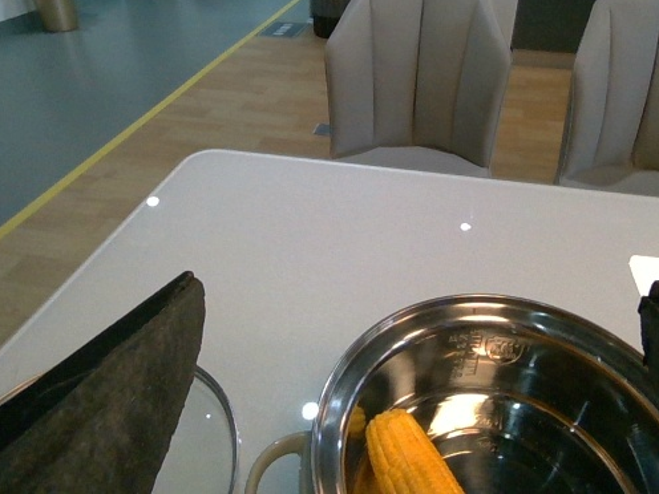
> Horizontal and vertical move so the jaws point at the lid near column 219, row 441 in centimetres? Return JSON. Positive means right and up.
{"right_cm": -13.6, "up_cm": -34.4}
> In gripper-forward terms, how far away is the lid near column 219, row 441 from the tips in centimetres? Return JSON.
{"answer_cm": 19.9}
